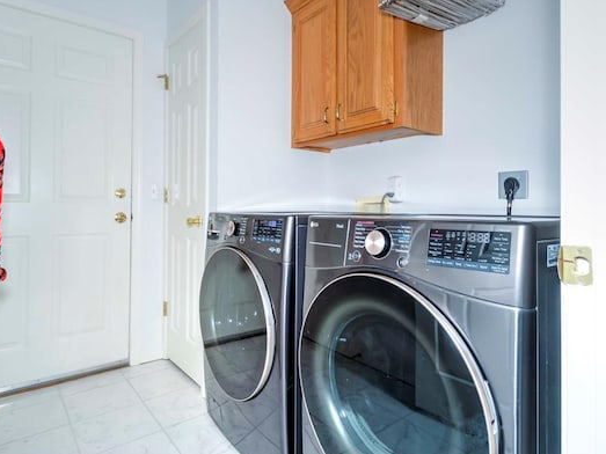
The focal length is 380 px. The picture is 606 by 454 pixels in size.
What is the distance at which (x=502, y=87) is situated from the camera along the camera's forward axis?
1420mm

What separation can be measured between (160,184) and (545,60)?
2.10 metres

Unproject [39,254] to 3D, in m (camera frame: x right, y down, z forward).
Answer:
(-1.41, 0.15, 2.05)

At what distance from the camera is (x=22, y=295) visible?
2009mm

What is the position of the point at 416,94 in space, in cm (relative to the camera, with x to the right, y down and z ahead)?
(47, -54, 154)

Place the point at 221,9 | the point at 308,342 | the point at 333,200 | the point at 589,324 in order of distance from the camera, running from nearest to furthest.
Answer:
the point at 589,324 → the point at 308,342 → the point at 221,9 → the point at 333,200

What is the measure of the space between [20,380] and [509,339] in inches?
93.6

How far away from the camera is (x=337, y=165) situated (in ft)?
7.18

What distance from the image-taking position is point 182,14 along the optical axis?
224 centimetres

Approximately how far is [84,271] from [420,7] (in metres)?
2.14

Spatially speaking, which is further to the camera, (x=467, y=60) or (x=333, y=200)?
(x=333, y=200)

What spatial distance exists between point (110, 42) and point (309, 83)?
1.27 metres

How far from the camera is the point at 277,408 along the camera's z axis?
1239mm

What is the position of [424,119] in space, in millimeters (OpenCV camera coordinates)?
(510, -449, 1573)

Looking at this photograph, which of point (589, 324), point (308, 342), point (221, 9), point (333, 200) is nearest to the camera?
point (589, 324)

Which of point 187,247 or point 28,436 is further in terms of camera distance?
point 187,247

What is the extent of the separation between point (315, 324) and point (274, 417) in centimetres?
41

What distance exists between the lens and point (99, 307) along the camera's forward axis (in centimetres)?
223

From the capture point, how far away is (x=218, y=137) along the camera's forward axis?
73.0 inches

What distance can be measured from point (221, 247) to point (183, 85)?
1.19 m

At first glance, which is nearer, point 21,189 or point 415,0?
point 415,0

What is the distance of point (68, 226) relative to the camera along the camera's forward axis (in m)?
2.13

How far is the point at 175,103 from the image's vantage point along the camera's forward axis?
2.31 m
